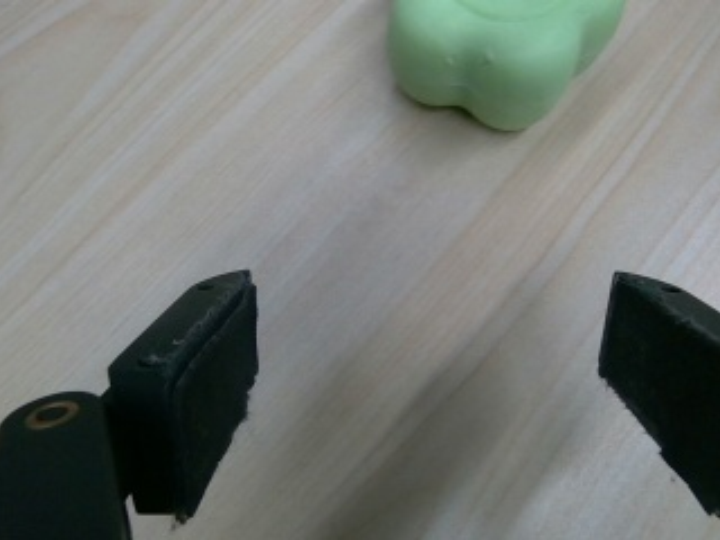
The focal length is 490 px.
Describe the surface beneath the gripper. It is a pale surface with a wood-grain pattern.
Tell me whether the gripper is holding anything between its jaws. No, there is nothing between the gripper's jaws.
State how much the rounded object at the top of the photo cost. I can't tell what it cost from a photo.
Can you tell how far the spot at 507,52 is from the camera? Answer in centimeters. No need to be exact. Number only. 12
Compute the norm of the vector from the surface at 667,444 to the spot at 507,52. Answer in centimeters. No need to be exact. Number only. 9
